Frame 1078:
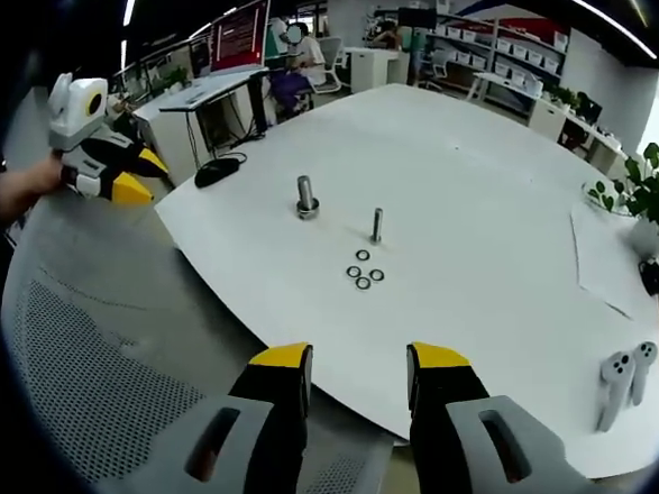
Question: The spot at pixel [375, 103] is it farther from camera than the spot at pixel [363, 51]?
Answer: No

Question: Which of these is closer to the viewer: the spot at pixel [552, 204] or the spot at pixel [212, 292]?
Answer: It's the spot at pixel [212, 292].

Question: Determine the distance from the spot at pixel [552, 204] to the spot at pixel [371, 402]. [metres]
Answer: Around 0.550 m.

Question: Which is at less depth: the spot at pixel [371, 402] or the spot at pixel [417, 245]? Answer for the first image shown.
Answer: The spot at pixel [371, 402] is in front.

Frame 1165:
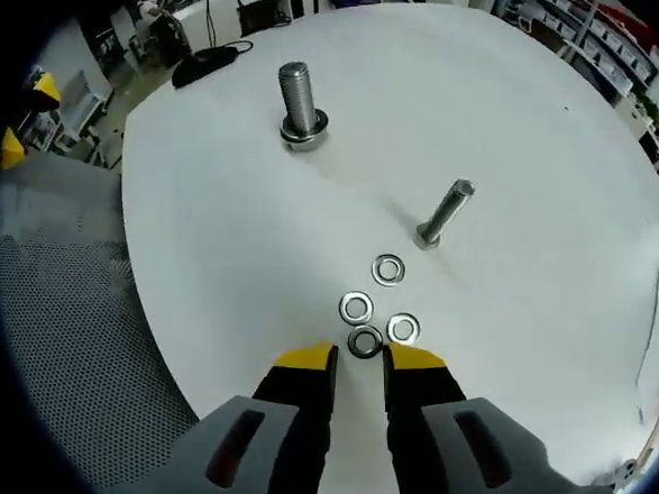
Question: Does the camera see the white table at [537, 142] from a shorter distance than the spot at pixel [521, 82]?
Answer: Yes

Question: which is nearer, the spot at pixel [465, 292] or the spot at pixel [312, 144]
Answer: The spot at pixel [465, 292] is closer to the camera.

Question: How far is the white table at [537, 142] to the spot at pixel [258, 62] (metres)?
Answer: The distance is about 0.349 m.

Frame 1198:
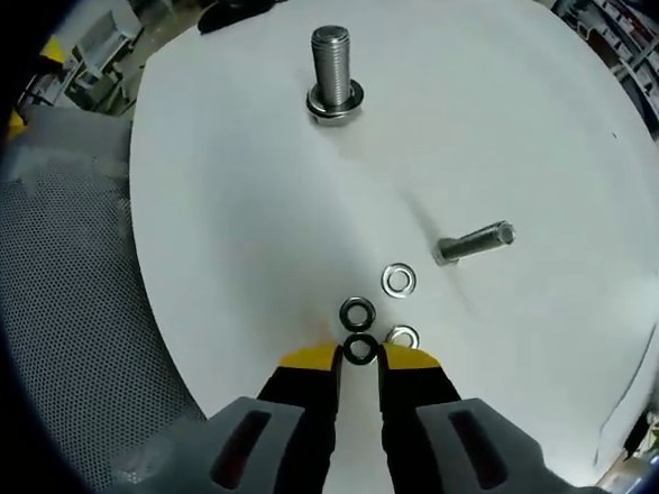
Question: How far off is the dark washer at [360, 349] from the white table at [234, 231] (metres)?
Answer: About 0.101 m.

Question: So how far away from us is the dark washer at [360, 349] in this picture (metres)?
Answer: It's roughly 0.121 m from the lens.

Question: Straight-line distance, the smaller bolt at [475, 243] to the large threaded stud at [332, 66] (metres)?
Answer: approx 0.110 m

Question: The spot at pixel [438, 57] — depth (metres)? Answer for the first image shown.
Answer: Approximately 2.964 m.

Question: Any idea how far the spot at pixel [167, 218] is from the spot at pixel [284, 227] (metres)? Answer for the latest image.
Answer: It's about 0.096 m.

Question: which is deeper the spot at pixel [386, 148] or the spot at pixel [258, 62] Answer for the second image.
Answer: Farther: the spot at pixel [258, 62]

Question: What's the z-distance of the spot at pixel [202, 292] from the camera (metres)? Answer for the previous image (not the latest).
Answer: The spot at pixel [202, 292] sits about 0.139 m away.

